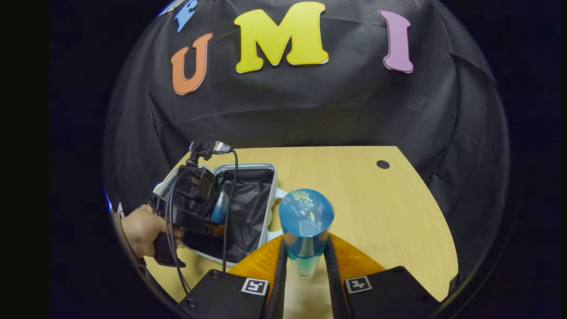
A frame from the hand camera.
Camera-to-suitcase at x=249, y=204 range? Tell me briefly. Close to 451 mm.
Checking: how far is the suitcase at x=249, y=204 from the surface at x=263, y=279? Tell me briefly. Close to 395 mm.
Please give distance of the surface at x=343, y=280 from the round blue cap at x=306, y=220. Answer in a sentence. I'd say 45 mm.
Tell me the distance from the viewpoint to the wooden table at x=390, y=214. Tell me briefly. Close to 347 mm.
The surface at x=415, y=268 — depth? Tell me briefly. Looks like 206 mm.
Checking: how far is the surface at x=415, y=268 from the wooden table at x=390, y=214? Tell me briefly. Best guess: 179 mm.
